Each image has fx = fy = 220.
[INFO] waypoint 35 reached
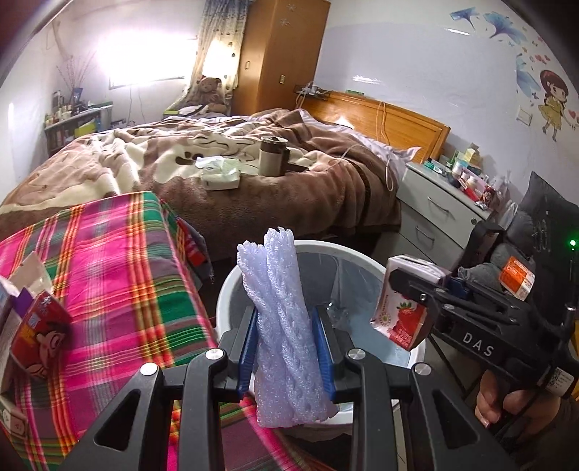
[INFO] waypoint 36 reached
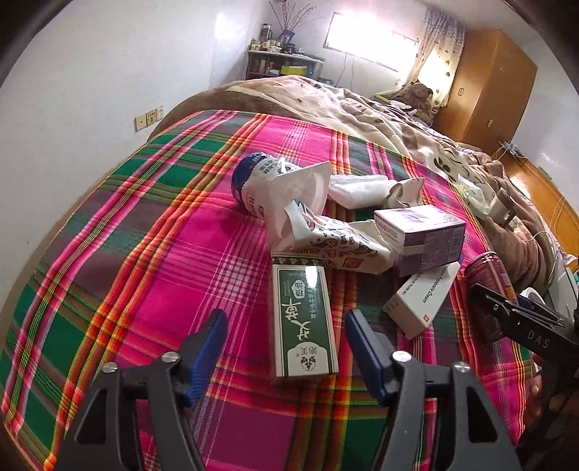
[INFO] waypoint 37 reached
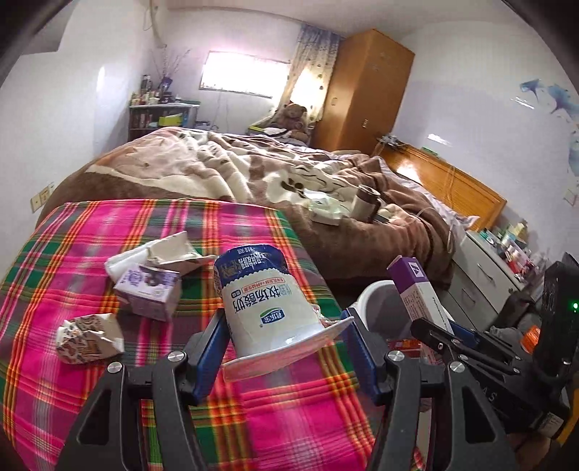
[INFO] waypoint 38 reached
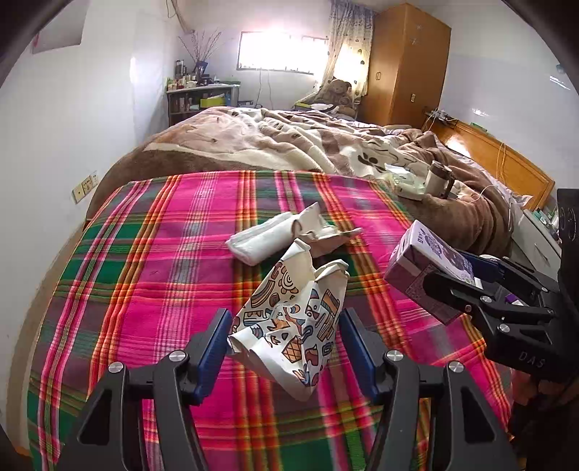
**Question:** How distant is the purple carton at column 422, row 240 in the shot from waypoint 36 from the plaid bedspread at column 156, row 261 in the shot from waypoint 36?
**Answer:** 0.189 m

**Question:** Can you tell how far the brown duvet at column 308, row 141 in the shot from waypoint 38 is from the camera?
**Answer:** 0.721 m

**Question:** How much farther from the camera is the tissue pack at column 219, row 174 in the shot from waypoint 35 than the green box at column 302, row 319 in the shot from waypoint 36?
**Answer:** 0.416 m

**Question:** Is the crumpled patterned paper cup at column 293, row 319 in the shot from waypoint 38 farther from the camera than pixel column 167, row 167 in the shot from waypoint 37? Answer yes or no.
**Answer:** no

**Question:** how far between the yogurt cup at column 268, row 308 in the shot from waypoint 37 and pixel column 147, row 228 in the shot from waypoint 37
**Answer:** 0.347 m

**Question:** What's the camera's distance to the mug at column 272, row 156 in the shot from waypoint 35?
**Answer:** 0.626 m

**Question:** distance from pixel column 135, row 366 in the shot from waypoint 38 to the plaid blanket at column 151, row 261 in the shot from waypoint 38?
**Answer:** 0.126 m

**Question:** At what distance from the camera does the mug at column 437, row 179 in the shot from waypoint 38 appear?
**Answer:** 0.633 m

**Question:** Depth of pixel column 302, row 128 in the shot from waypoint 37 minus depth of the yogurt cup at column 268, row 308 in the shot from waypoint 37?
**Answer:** 2.193 m

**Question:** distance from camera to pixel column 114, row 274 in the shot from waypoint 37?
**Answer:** 0.223 m

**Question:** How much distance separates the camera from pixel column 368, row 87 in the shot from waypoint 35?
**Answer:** 1.220 m

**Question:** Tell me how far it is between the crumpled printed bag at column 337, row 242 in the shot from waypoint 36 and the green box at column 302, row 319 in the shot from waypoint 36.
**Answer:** 0.048 m

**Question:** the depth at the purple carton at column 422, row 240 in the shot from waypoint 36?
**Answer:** 0.137 m

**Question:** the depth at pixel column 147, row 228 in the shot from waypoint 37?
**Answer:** 0.338 m

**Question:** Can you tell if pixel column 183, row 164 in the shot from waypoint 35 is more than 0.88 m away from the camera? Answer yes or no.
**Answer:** no

